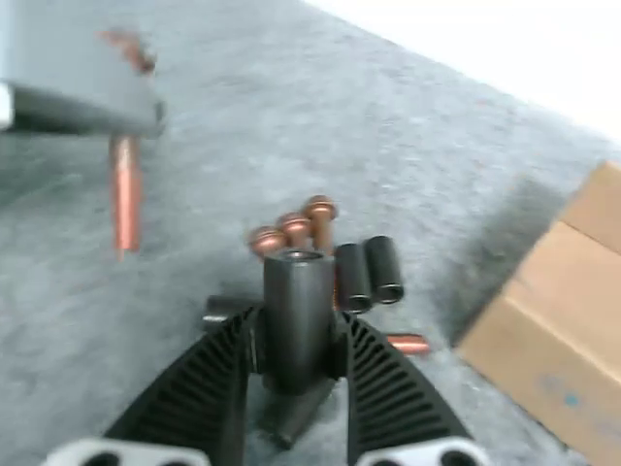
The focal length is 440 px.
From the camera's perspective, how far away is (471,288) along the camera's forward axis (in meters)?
0.24

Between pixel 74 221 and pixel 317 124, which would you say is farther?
pixel 317 124

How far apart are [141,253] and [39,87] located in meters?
0.14

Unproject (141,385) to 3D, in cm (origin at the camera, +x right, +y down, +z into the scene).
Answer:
(-7.3, 6.1, 17.6)

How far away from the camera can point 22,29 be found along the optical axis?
8.4 cm

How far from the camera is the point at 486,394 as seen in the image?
19.7 centimetres

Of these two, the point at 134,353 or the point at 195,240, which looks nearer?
the point at 134,353

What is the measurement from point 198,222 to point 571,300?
0.682 feet

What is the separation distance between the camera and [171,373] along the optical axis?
0.09 meters

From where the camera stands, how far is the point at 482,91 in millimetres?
386

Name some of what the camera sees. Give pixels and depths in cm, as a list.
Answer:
- black sleeve (296, 292): 11.0 cm

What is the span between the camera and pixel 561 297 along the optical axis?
24.3 cm

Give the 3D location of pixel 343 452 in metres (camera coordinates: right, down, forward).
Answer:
(0.008, 0.086, 0.172)

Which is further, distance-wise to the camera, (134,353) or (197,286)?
(197,286)

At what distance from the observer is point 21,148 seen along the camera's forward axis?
0.25 m

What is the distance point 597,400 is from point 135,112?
185mm

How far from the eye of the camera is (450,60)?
1.323 feet
